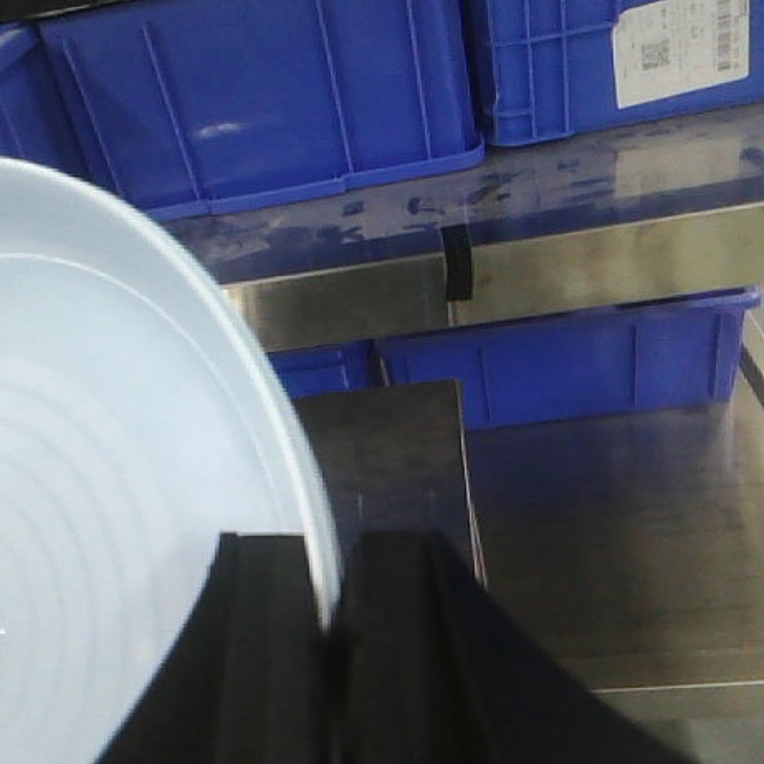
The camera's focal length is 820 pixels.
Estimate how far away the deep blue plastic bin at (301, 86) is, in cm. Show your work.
Physical span ≈ 30.7 cm
Edge pixels: (74, 124), (464, 59)
Apparent span = sqrt((464 - 74)^2 + (124 - 59)^2) = 395 px
Distance = focal length * physical span / apparent span = 820 * 30.7 / 395 = 63.7 cm
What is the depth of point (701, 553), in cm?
90.8
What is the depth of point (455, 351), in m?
1.11
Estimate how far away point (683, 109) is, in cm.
61.3
